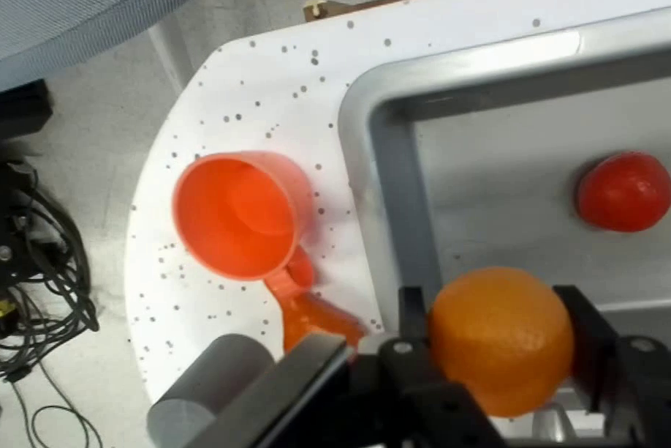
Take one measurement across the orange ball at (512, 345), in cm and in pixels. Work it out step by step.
Actual size ~ 4.1 cm
Endpoints: (448, 284), (557, 388)
Size in the image = sqrt((557 - 448)**2 + (388 - 284)**2) = 151 px
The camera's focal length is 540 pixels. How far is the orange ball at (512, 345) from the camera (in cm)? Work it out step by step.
Distance from the camera = focal length * actual size / size in the image = 540 * 4.1 / 151 = 14.7 cm
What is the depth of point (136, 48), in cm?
83.1
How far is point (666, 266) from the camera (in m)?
0.292
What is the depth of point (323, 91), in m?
0.247
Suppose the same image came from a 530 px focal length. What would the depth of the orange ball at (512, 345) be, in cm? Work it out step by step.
Distance from the camera = focal length * actual size / size in the image = 530 * 4.1 / 151 = 14.4 cm
